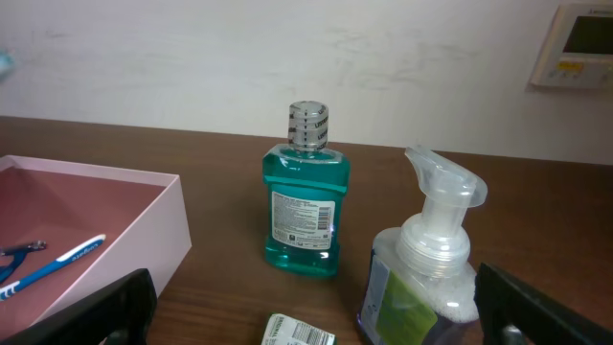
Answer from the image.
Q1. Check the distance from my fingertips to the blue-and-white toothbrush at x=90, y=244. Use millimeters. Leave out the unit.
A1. 335

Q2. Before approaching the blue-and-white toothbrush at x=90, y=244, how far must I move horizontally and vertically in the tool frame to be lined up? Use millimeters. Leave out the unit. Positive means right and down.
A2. -232, 140

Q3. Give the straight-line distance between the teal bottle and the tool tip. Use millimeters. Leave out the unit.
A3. 166

